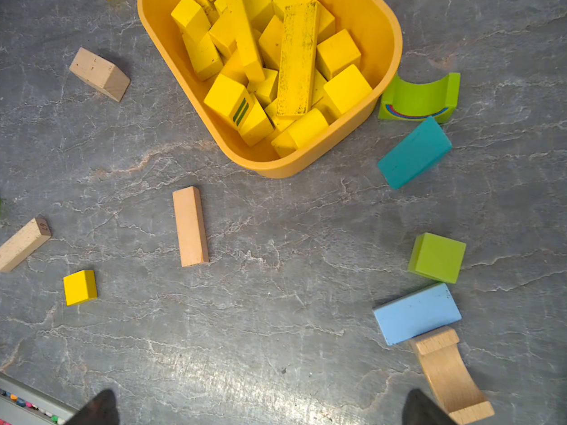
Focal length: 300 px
Can you tell me which way the gripper should slide sideways to avoid the yellow bar at (301, 14)? Left.
Horizontally in the image, which side of the orange tub at (361, 12) is the gripper on? Left.
